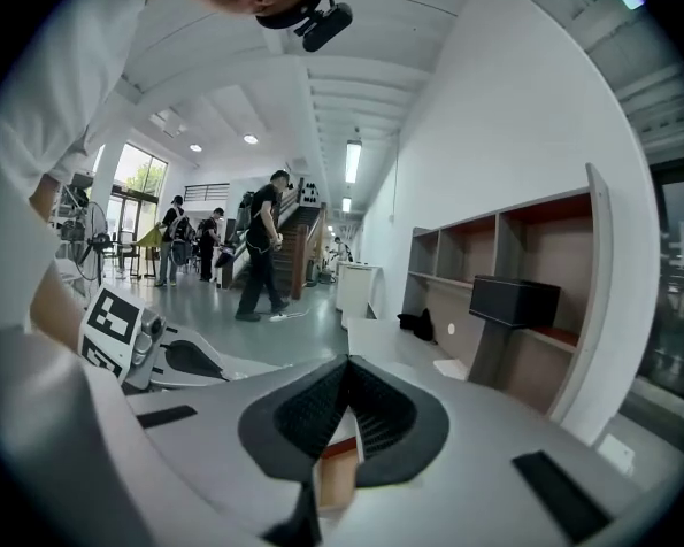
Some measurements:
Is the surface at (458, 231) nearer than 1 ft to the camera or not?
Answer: No.
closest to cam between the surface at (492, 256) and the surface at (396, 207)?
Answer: The surface at (492, 256).
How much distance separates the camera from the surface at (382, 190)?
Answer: ~8.9 ft.
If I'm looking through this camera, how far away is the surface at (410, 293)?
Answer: ~3.3 ft.
